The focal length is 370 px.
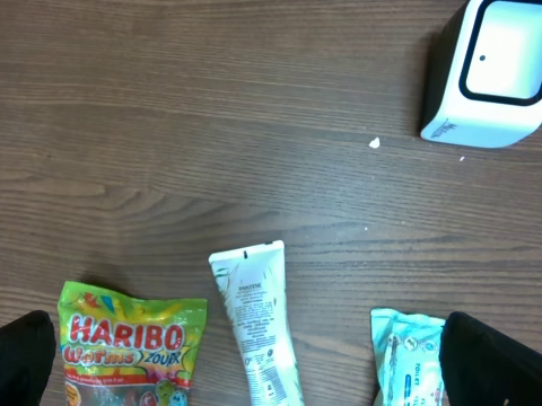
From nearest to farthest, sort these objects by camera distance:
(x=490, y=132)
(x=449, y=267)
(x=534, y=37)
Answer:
(x=534, y=37) < (x=490, y=132) < (x=449, y=267)

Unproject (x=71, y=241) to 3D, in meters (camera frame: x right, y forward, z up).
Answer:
(-0.214, 0.377, -0.042)

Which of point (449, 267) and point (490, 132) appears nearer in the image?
point (490, 132)

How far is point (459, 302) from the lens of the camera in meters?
0.382

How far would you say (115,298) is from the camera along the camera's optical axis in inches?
13.89

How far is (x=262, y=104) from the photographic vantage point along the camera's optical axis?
0.394m

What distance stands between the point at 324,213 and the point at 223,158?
12.1cm

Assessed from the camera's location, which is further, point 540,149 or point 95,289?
point 540,149

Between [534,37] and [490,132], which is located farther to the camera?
[490,132]

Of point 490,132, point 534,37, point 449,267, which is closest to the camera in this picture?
point 534,37

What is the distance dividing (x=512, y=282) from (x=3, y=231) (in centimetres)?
53.6

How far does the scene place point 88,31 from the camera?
1.304 ft

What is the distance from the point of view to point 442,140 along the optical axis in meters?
0.387

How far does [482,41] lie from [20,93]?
1.526ft

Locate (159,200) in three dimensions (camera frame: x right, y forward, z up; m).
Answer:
(-0.119, 0.383, 0.003)

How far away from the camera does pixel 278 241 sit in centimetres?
37.4

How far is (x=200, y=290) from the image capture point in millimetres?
376

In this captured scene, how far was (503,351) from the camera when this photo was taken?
0.252 feet

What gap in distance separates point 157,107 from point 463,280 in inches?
14.42

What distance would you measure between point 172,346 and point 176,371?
28 millimetres

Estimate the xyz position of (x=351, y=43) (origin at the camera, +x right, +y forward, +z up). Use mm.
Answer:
(86, 402, 172)

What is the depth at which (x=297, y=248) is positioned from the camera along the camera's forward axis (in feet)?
1.255

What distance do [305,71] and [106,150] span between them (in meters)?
0.232
